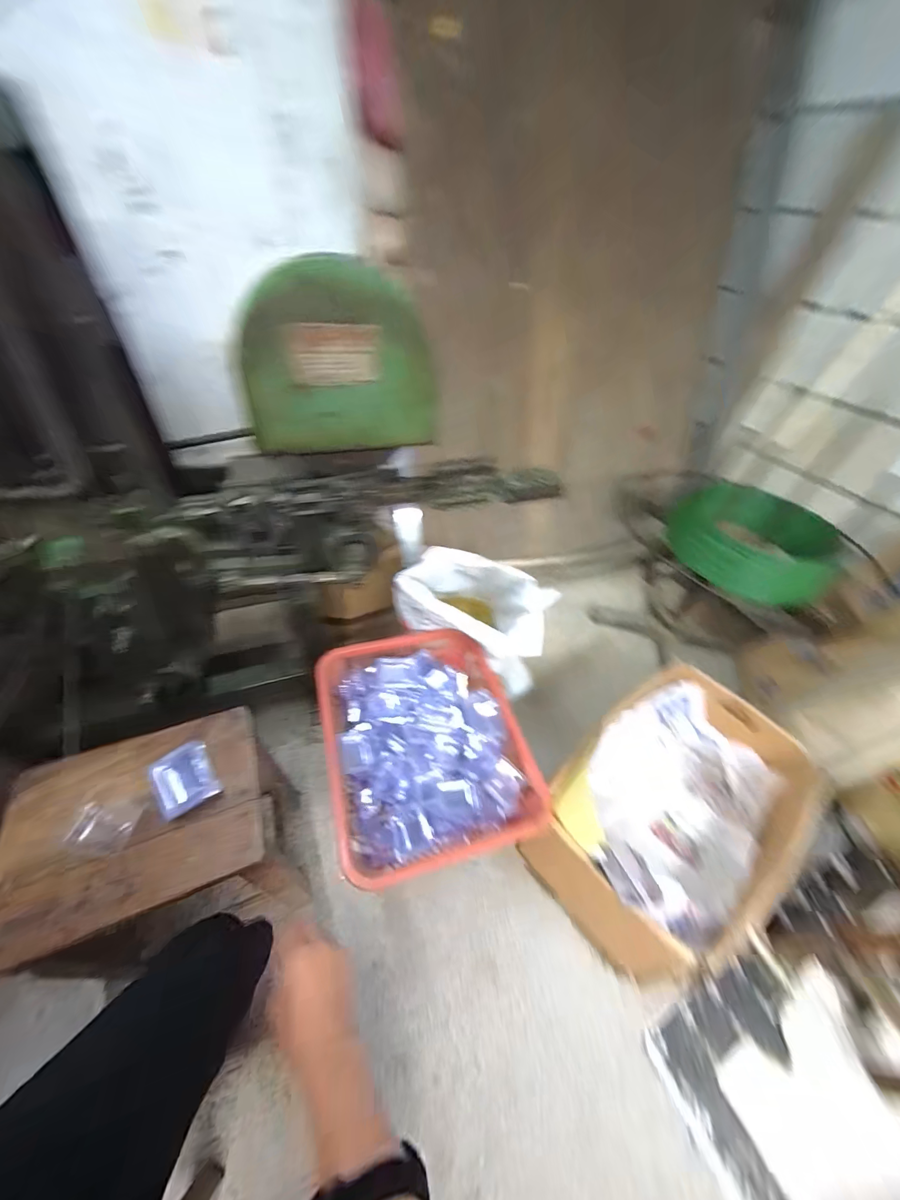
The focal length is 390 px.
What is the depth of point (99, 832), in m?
0.538
